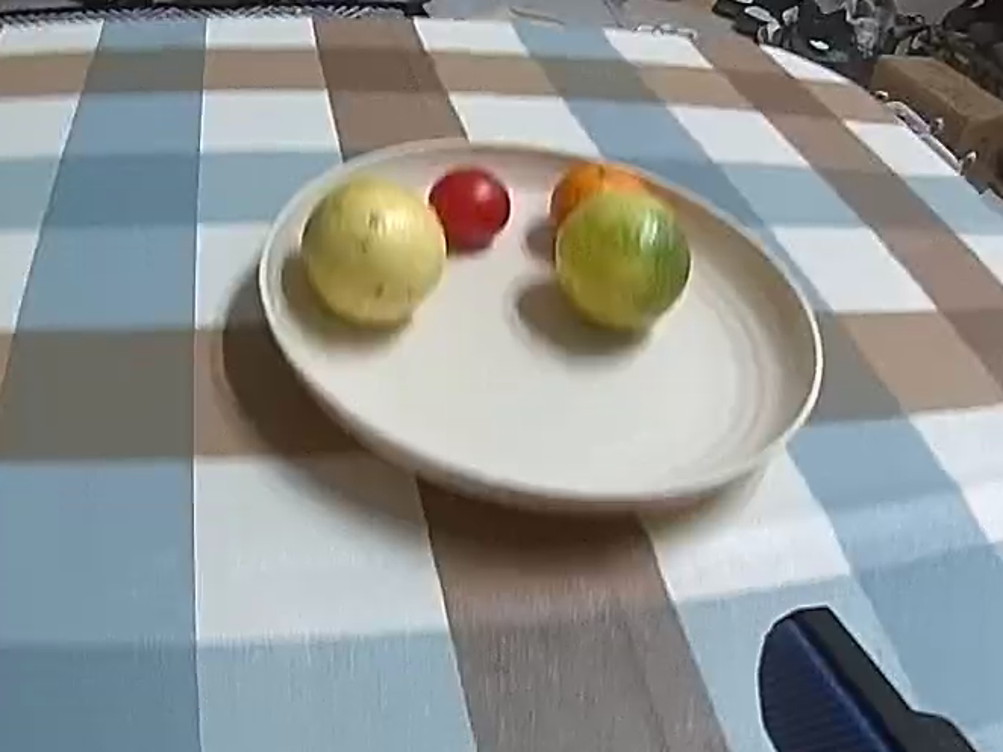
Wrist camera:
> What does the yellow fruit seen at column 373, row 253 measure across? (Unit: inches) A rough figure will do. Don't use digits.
Two inches.
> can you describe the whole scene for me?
a cream plate with four round fruits sits on a table with a checked cloth in blue, brown and white. the fruits are grouped toward the far side of the plate, leaving the near part empty. a dark gripper finger pokes in at the lower right, and there's some clutter beyond the table's edge.
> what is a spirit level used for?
it's used to check whether a surface is perfectly horizontal or vertical.
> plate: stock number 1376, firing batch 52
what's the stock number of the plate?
it's 1376
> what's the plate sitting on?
it's on a table covered with a blue, brown and white checked cloth.
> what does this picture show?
a pale round plate holding four round fruits in yellow, red, orange and green, with part of a dark blue and black gripper at the bottom right.
